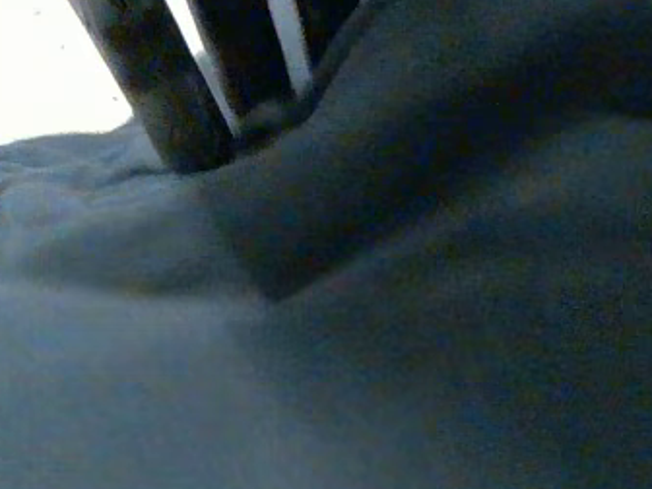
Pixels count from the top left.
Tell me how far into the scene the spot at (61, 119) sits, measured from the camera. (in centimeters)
48.0
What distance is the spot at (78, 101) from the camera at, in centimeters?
48.0
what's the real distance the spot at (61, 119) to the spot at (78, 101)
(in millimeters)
15
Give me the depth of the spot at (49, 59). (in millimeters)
474
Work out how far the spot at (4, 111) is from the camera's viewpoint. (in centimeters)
47.6
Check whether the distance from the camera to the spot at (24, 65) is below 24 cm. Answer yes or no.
no
